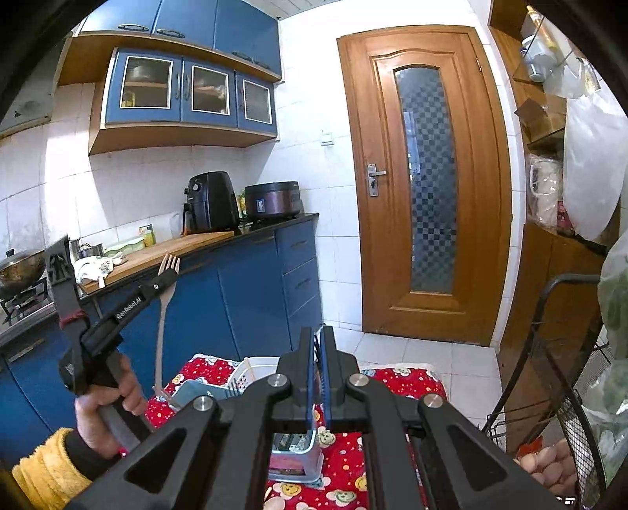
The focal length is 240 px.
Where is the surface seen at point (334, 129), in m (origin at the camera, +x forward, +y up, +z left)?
(1.225, 0.836, -0.115)

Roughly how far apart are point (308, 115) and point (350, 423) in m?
1.566

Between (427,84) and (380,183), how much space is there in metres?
0.662

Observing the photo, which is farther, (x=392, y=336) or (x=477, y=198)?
(x=392, y=336)

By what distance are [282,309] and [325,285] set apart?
45.0 cm

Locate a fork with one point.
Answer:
(160, 314)

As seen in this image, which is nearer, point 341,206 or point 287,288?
point 287,288

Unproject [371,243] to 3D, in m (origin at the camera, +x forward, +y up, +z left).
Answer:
(1.344, 0.168, -0.326)

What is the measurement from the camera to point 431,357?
1.231 meters

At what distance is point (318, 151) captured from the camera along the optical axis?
1.320m

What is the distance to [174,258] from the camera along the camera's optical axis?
0.267 meters

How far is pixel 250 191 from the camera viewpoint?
1251 mm

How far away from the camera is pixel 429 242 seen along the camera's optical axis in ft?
3.942

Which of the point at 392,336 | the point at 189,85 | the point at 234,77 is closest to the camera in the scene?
the point at 189,85

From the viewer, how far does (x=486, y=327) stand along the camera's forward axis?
1149 mm

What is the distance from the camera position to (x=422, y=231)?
1.197m

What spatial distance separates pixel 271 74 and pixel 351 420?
66.55 inches

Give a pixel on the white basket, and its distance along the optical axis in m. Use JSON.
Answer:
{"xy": [254, 367], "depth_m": 0.422}

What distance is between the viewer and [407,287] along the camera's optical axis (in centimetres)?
133.1
